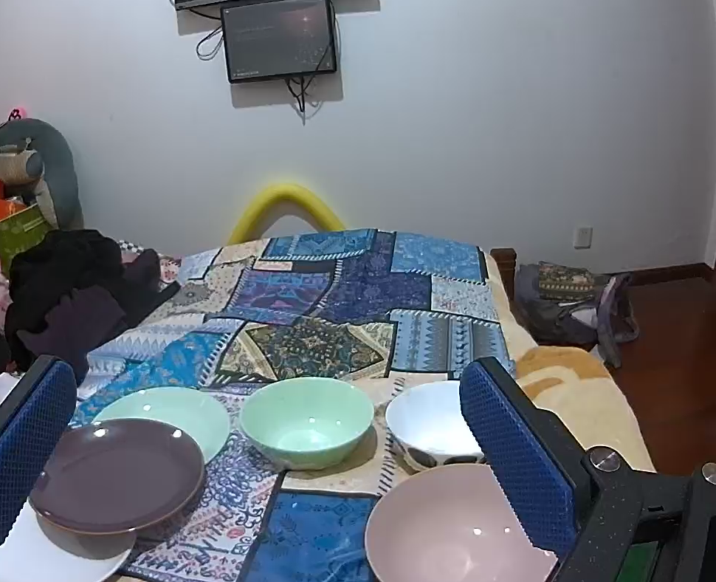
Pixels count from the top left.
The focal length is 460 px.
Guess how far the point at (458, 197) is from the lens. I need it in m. 1.71 metres.
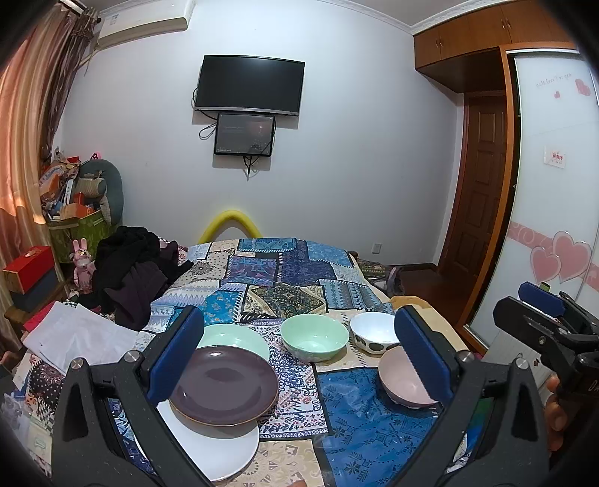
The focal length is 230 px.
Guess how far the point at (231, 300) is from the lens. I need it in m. 0.59 metres.
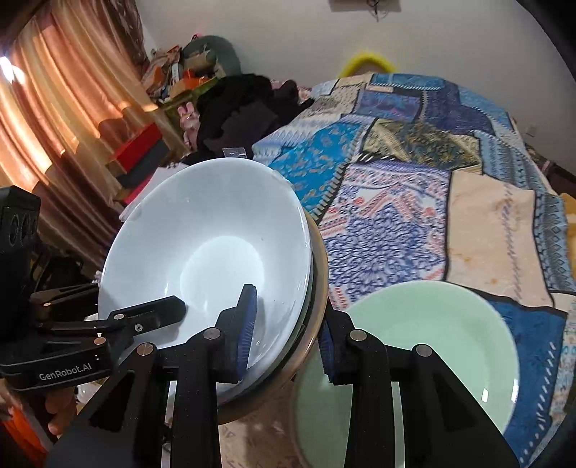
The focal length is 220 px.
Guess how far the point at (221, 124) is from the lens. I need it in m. 0.58 metres.
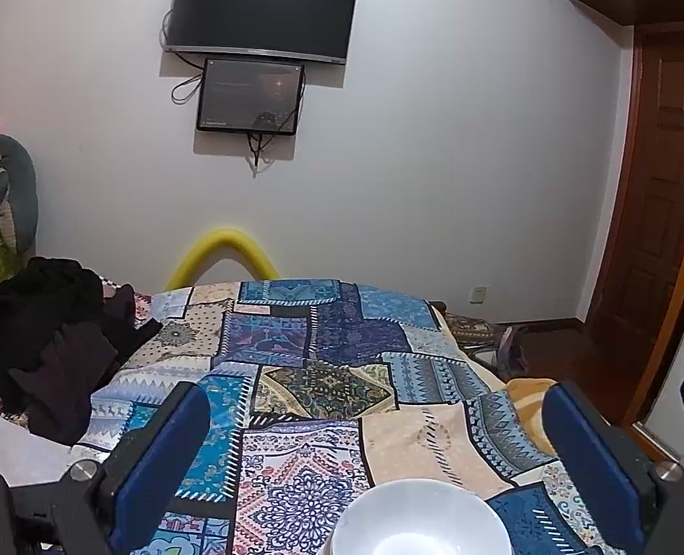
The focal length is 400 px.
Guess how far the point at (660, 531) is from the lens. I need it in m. 0.05 metres.
